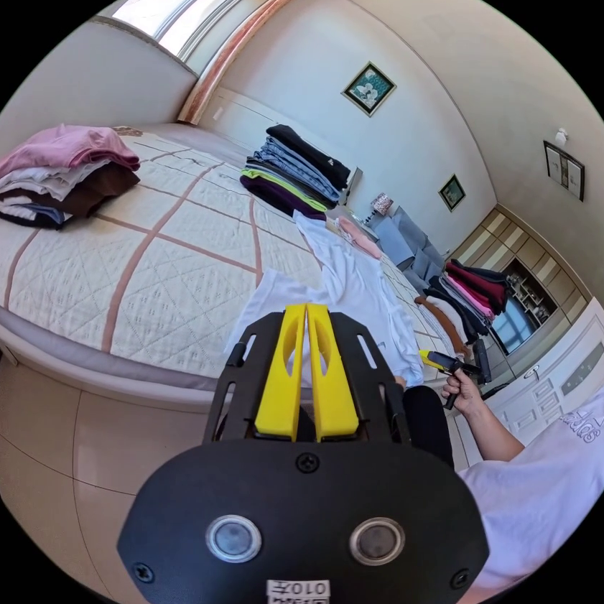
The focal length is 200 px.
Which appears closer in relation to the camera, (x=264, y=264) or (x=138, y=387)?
(x=138, y=387)

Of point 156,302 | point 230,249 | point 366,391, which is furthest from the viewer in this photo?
point 230,249

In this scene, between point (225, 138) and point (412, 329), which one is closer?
point (412, 329)

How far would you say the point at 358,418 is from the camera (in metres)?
0.063

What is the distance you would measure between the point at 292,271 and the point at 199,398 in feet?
0.948

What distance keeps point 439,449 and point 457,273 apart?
29.16 inches

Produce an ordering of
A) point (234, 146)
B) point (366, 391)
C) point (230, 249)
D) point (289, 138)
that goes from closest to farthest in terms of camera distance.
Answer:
point (366, 391) → point (230, 249) → point (289, 138) → point (234, 146)

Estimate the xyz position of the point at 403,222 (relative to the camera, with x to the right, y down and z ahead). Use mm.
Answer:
(1434, -1127, 2507)

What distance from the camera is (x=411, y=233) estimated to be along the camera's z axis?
2.645 metres

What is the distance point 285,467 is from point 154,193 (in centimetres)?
50.4

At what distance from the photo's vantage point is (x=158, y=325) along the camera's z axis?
199 mm

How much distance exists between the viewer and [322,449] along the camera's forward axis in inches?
1.91

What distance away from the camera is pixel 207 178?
0.536 metres

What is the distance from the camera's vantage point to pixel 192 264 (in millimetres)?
260

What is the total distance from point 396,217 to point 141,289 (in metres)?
2.970

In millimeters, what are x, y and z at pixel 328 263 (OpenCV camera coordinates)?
(72, -106, 543)

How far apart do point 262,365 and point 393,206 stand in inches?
123.54

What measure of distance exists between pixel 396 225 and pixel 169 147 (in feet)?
8.696

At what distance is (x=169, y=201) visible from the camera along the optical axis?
0.336 metres

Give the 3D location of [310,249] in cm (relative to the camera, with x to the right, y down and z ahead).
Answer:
(2.4, -14.9, 56.2)

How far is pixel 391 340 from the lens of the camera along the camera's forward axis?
47.7 cm

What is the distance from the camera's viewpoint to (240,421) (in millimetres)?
60

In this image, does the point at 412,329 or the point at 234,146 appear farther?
the point at 234,146
